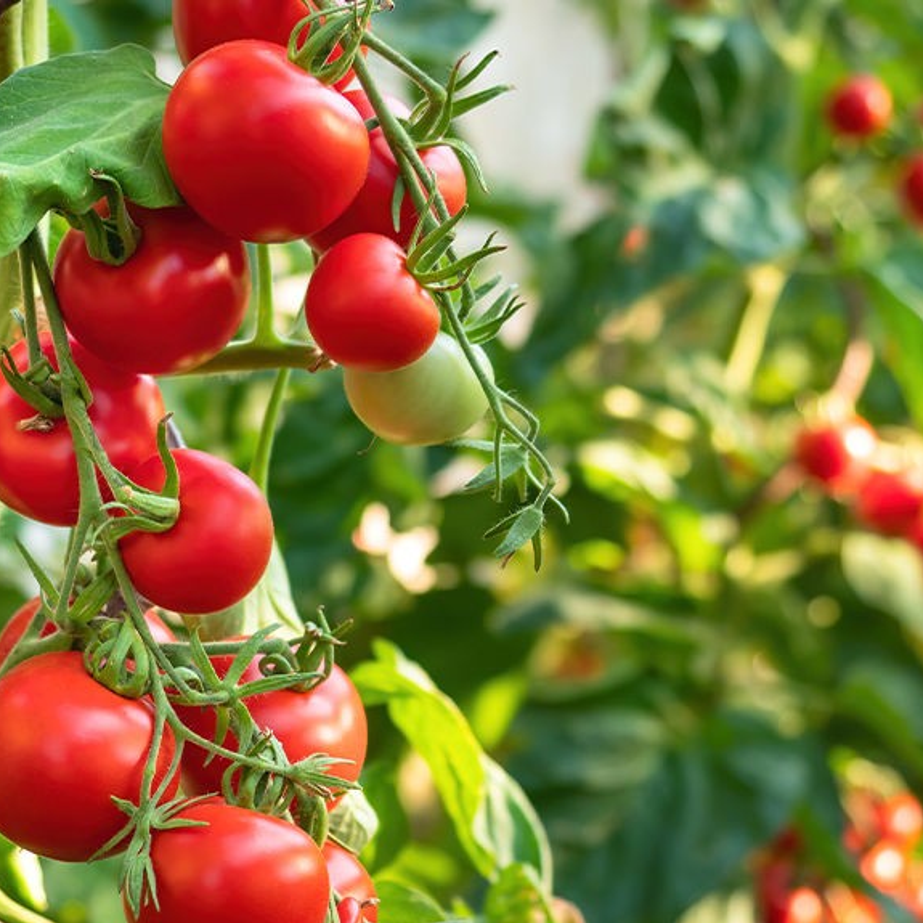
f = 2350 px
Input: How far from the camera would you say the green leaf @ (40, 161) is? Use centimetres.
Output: 44.0 centimetres from the camera.
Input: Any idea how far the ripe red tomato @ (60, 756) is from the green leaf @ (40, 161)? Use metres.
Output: Straight line: 0.111 metres.
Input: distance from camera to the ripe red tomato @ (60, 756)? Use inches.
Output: Approximately 17.0 inches.
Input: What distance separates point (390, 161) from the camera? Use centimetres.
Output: It's 47.7 centimetres away.
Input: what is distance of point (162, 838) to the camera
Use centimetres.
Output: Roughly 44.2 centimetres.
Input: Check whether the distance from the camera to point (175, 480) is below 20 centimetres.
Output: No.
